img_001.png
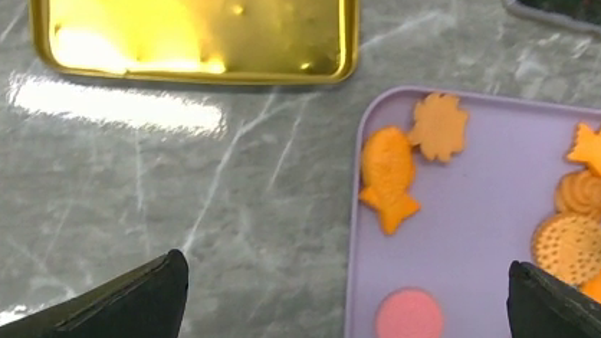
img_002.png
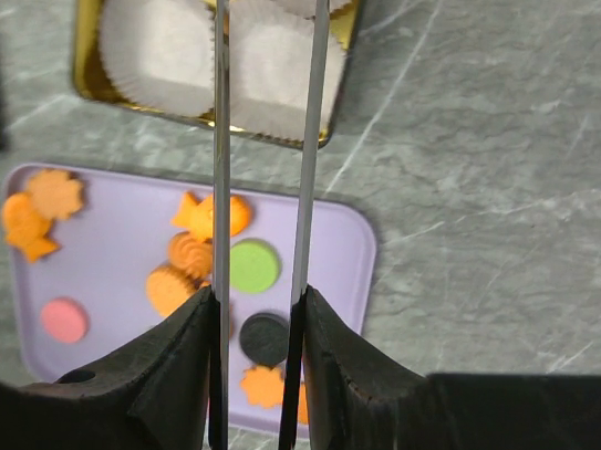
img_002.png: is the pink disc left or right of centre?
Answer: left
